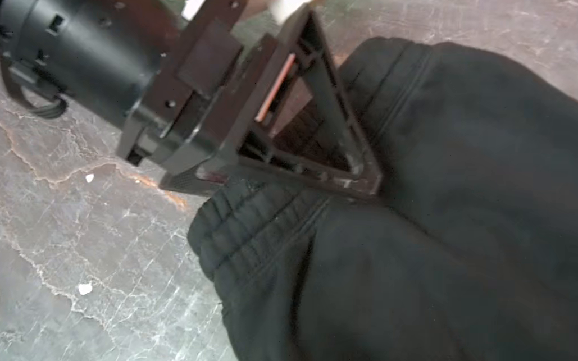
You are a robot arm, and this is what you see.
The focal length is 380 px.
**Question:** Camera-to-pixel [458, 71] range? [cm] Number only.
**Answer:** 22.3

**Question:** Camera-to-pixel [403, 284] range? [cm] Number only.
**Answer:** 19.1

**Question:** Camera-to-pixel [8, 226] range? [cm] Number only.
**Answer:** 28.1

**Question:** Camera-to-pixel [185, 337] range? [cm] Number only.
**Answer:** 22.8

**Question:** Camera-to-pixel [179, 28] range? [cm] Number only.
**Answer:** 16.3

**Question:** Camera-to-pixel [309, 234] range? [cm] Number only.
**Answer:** 20.8

